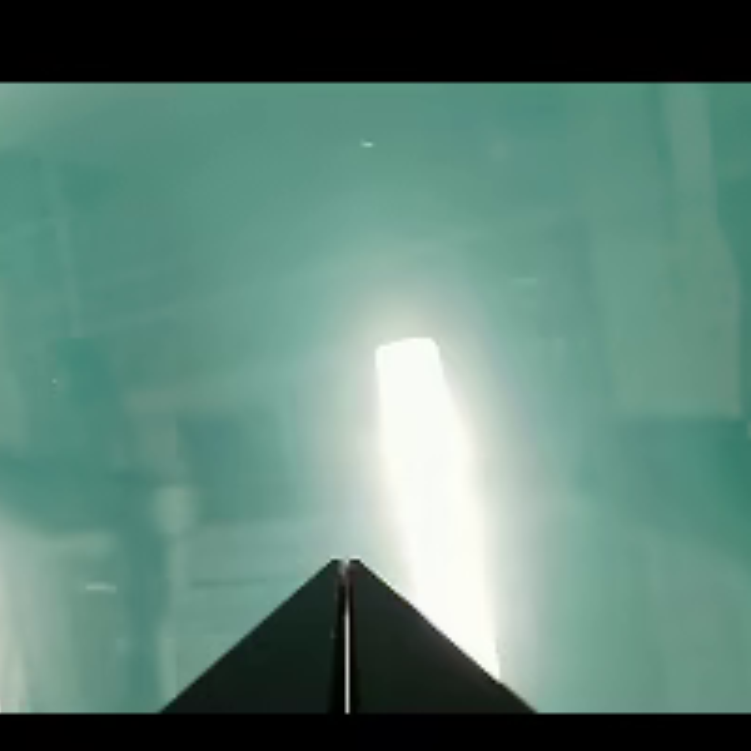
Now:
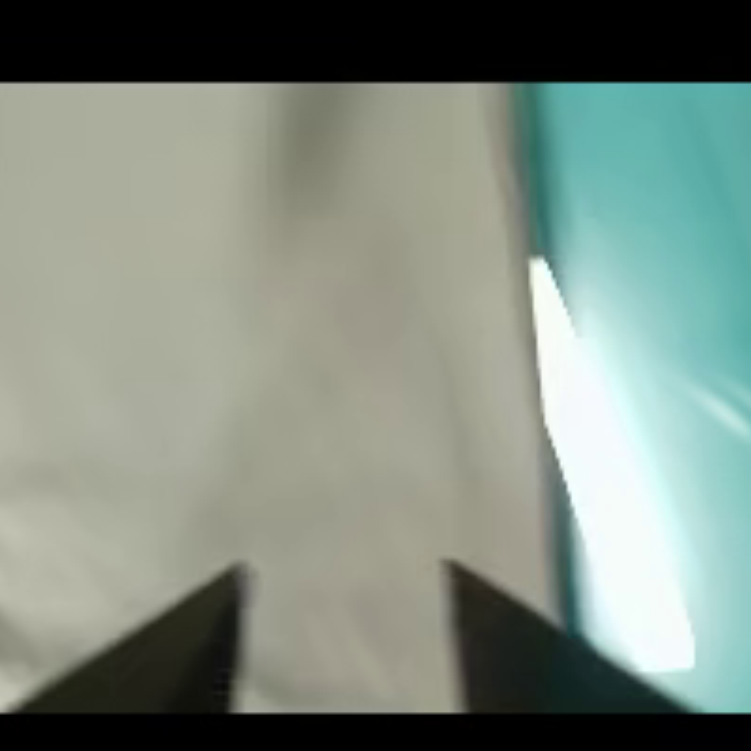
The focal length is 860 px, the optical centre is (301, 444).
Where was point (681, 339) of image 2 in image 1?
out of view
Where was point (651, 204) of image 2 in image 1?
out of view
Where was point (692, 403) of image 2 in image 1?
out of view
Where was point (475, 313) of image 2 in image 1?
out of view
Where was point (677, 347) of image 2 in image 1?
out of view
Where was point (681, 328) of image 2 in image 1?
out of view
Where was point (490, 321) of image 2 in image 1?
out of view
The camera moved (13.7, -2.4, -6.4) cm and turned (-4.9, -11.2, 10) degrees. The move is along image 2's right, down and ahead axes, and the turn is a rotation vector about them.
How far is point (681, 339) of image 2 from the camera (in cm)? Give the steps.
Match in image 1: out of view, so can't triangulate
Depth ≈ 23.6 cm
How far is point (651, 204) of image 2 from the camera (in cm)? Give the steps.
Match in image 1: out of view, so can't triangulate
Depth ≈ 23.6 cm
